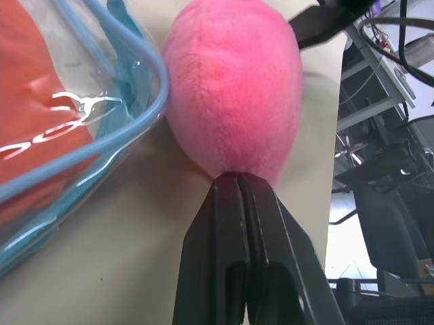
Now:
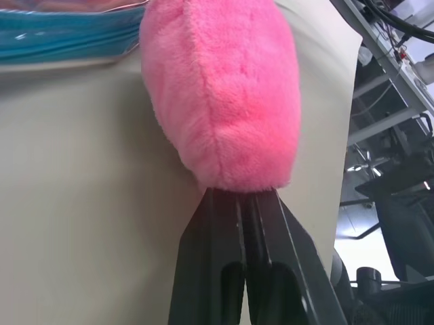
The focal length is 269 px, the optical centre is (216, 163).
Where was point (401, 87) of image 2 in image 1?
[382, 77]
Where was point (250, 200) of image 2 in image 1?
on the gripper
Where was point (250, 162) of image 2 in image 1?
moved
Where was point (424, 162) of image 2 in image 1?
[401, 152]
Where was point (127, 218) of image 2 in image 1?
out of view
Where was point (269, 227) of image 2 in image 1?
on the gripper
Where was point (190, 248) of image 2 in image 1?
on the gripper
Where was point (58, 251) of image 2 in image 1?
out of view
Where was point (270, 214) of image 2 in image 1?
on the gripper
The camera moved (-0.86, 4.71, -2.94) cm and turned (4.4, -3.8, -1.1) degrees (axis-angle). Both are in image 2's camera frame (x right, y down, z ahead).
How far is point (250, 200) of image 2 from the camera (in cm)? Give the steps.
Same point in image 1: it moves with the camera, so can't triangulate
Depth ≈ 6.9 cm
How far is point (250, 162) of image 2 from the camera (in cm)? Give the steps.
Same point in image 1: it moved, so can't triangulate
Depth ≈ 6.7 cm
